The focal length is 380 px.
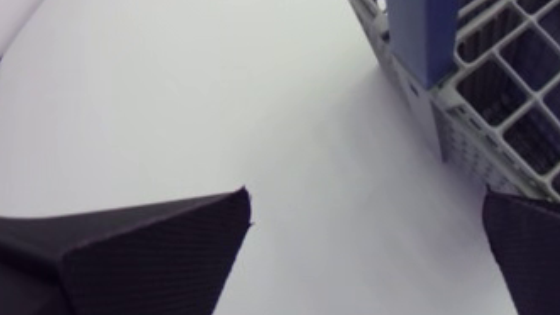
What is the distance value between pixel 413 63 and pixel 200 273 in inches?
3.35

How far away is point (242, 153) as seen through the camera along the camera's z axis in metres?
0.269

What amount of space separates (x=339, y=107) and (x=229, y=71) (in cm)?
9.7

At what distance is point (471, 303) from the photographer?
0.610ft

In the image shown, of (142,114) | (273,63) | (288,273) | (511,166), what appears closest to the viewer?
(511,166)

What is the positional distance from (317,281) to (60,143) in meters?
0.313

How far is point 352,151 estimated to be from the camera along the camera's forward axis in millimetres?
235

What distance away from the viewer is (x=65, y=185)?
0.353m

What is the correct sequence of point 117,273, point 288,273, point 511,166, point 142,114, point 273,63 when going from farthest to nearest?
1. point 142,114
2. point 273,63
3. point 288,273
4. point 511,166
5. point 117,273

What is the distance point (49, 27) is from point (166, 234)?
1.732ft

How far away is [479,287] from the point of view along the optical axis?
186mm

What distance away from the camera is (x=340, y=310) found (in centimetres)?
21.7

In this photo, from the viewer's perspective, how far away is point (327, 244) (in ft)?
0.752

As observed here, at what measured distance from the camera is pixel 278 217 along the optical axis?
0.247 m

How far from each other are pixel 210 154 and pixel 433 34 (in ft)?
0.698

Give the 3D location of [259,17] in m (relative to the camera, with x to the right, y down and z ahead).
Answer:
(-0.019, -0.109, 0.291)

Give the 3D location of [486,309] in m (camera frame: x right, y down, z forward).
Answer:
(0.109, 0.090, 0.181)

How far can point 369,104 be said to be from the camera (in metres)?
0.237

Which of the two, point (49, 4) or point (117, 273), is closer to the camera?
point (117, 273)

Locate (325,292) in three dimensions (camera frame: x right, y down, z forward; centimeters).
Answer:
(2.5, 8.2, 22.4)

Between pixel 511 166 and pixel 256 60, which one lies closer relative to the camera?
pixel 511 166

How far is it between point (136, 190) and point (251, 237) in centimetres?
11.6

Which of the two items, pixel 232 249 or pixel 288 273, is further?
pixel 288 273
